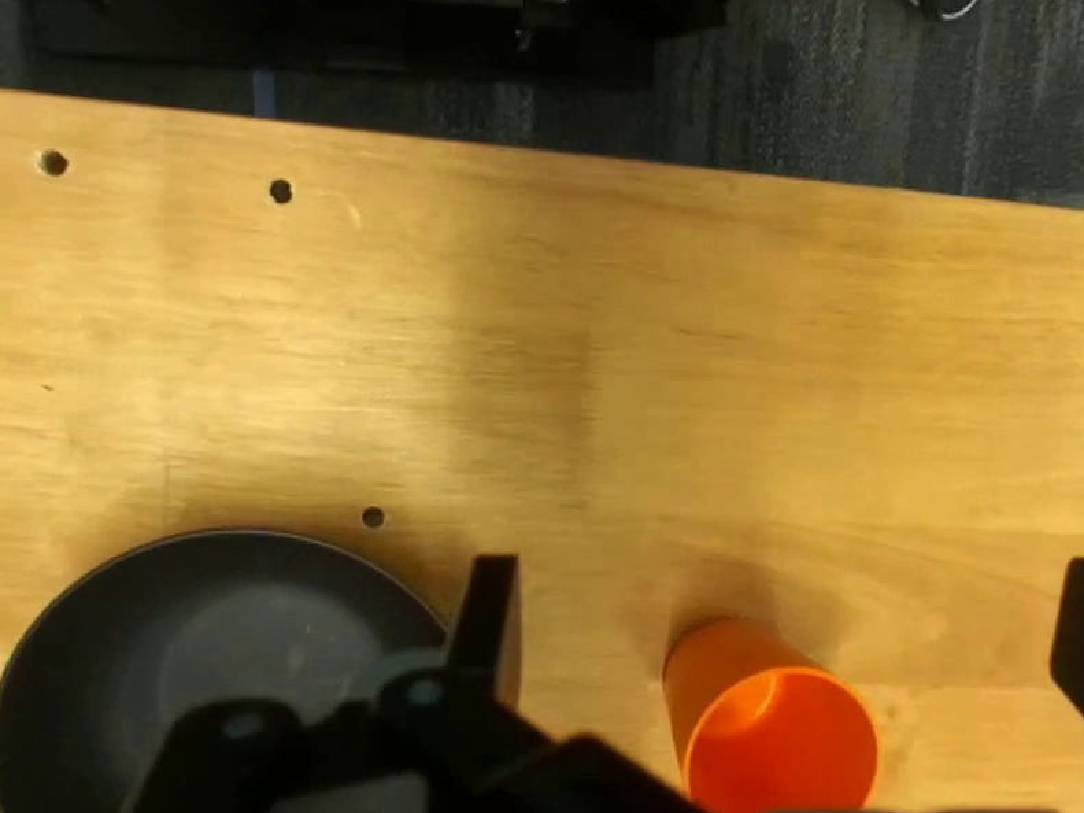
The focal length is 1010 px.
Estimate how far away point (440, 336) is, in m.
0.406
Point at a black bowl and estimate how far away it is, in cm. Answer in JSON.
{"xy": [228, 614], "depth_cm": 41.3}
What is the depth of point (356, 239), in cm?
39.3
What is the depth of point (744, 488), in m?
0.439
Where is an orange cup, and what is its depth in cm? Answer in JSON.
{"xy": [770, 721], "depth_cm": 45.4}
